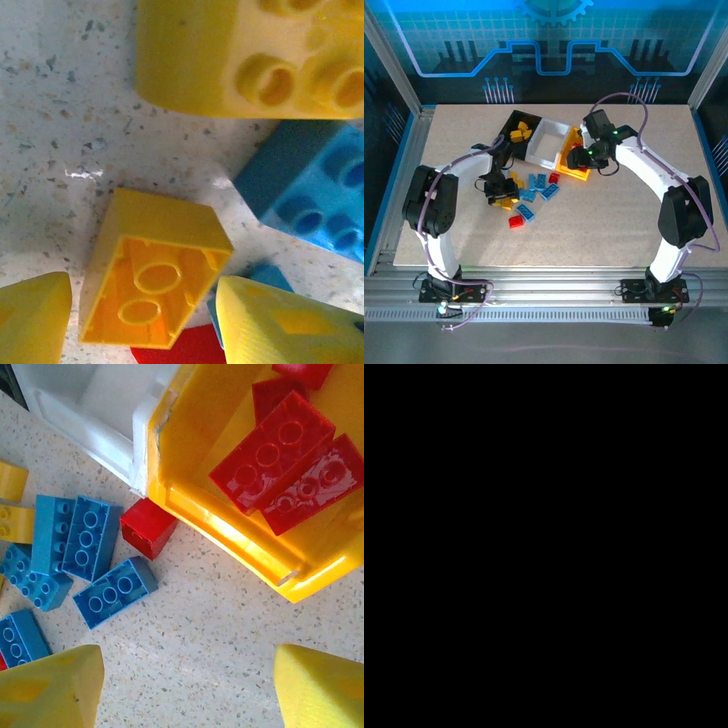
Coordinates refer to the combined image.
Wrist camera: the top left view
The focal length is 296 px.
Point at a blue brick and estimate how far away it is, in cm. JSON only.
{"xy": [321, 190], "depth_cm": 7.4}
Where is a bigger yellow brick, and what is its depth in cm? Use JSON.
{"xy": [253, 56], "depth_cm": 5.4}
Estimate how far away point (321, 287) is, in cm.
13.3
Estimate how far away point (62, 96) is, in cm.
7.3
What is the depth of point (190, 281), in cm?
8.7
